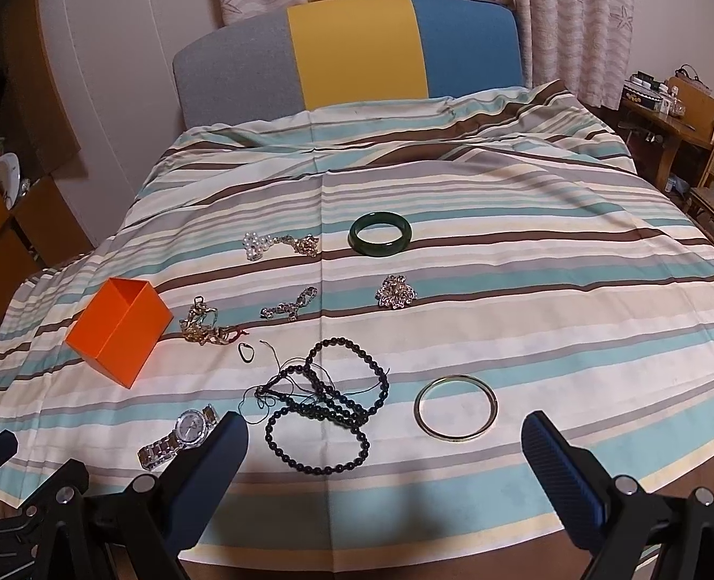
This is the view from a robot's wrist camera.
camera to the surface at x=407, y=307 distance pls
Around 30.7 cm.
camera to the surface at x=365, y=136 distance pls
Around 88.9 cm.
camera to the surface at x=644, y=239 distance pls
Around 32.6 cm.
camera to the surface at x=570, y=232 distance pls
Around 35.4 cm.
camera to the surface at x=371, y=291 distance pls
Around 32.8 cm.
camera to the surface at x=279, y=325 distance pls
Around 31.2 cm.
